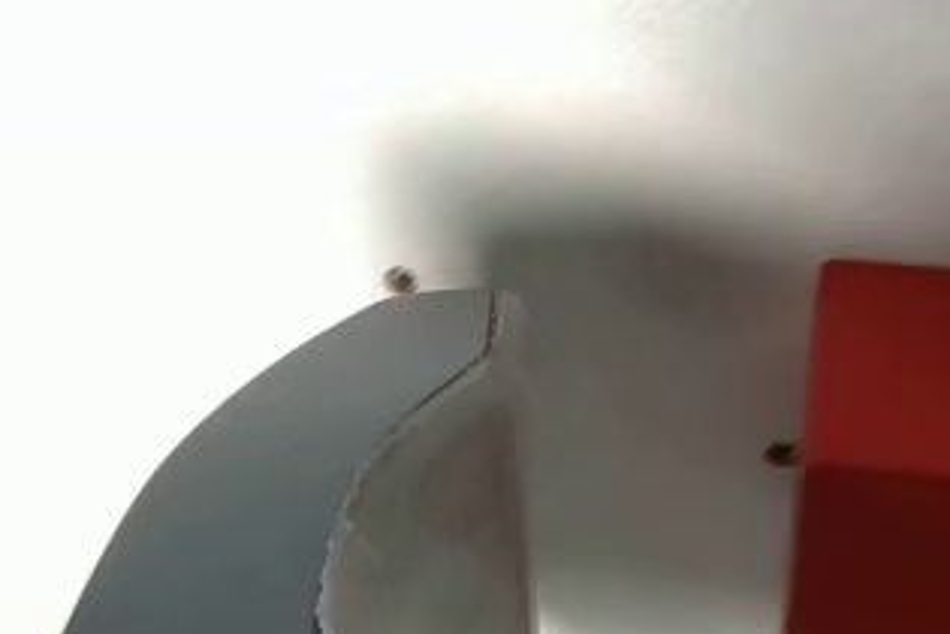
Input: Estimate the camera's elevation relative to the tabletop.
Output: About 0.131 m.
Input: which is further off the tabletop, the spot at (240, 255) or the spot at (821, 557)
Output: The spot at (821, 557).
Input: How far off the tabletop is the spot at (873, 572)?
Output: About 0.040 m.
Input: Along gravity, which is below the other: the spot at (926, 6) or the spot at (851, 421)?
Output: The spot at (926, 6).
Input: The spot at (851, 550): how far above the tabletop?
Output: About 0.040 m.
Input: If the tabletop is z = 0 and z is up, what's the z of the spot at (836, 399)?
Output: About 0.029 m.
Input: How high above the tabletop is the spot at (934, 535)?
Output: About 0.040 m.
